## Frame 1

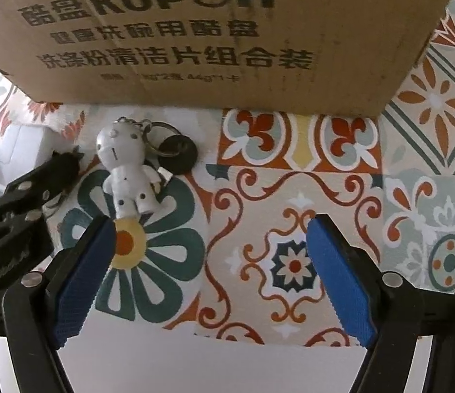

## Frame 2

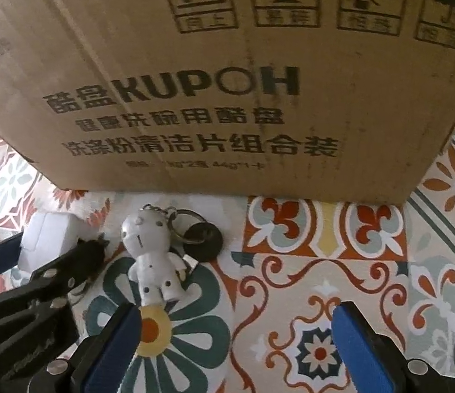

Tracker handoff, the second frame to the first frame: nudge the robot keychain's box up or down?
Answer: Up
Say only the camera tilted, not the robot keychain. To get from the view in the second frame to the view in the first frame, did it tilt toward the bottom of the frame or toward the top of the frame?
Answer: Toward the bottom of the frame
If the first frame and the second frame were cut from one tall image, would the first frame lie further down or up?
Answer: Down
